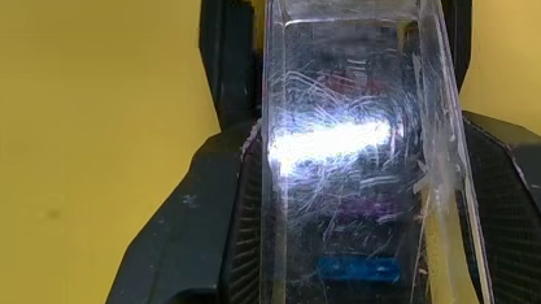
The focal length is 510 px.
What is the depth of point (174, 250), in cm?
6.3
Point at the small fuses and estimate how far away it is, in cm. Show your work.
Location: (360, 272)
Opposite edges: (318, 267), (398, 270)
Apparent size = √((398 − 318)² + (270 − 267)²) = 80 px
Physical size ≈ 1.4 cm
Distance = focal length × physical size / apparent size = 510 × 1.4 / 80 = 8.9 cm
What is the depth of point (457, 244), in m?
0.089
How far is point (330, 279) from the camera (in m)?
0.091
